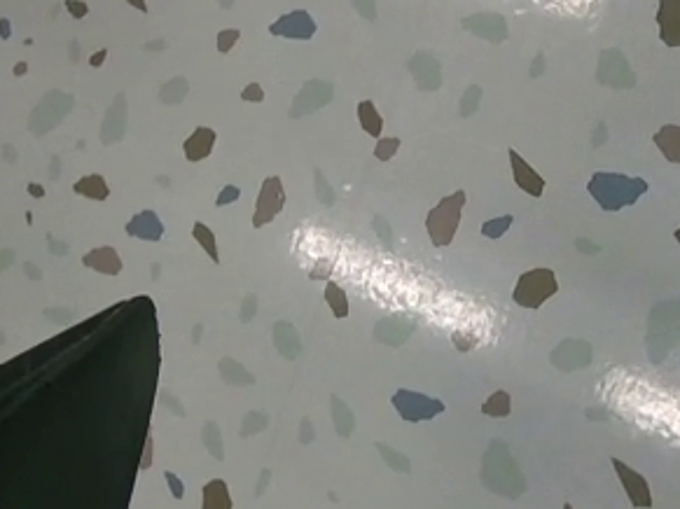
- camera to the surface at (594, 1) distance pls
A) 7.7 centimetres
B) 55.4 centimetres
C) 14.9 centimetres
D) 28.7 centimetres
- D
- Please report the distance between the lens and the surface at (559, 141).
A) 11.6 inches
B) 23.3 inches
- A
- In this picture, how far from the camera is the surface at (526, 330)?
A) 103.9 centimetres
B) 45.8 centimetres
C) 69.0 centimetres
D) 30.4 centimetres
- D
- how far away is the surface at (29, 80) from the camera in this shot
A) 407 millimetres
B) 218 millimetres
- A
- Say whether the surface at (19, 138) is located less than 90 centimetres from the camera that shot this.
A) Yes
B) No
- A
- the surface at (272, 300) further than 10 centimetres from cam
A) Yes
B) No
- A
